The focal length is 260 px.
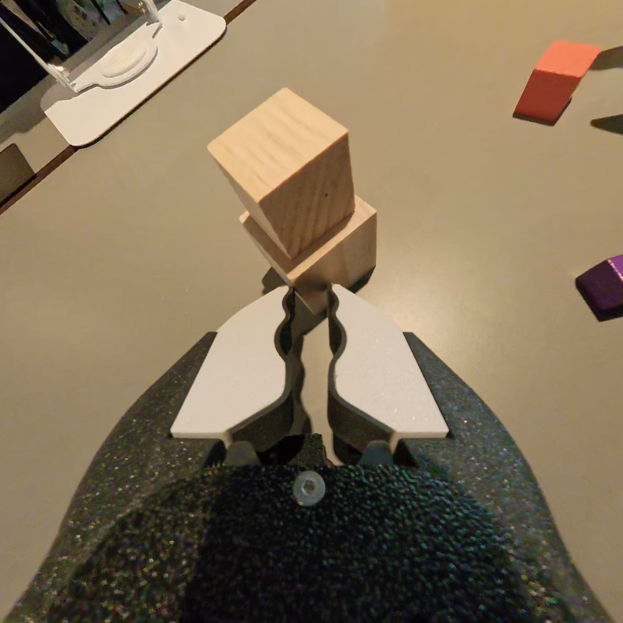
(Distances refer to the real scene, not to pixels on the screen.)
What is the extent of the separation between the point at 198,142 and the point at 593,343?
320 mm

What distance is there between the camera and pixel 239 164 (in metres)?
0.090

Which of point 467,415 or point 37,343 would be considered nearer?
point 467,415

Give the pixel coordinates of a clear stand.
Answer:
[134, 67]

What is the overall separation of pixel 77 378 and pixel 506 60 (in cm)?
39.1

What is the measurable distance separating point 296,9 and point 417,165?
0.859 feet

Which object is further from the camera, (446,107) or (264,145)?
(446,107)

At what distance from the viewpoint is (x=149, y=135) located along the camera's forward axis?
266mm

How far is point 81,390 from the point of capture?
0.182m

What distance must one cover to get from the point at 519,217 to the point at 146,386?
0.835 ft

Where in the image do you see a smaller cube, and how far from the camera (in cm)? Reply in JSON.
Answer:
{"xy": [287, 176], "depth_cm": 8.3}

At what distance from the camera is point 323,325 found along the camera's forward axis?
6.28 inches

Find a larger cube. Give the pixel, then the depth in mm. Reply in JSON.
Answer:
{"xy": [341, 253], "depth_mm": 124}

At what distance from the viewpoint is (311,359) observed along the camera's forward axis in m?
0.154

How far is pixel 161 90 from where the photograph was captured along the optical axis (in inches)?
11.39

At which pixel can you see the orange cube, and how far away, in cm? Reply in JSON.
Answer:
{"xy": [552, 84], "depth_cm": 15.5}

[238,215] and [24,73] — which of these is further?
[24,73]

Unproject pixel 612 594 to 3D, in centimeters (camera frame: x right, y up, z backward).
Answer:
(11.4, -10.7, -9.9)

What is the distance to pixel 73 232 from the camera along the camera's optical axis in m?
0.241

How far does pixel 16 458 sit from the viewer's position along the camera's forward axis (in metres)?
0.176

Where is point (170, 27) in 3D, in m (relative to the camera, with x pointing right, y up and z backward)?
(-0.176, 0.353, -0.326)
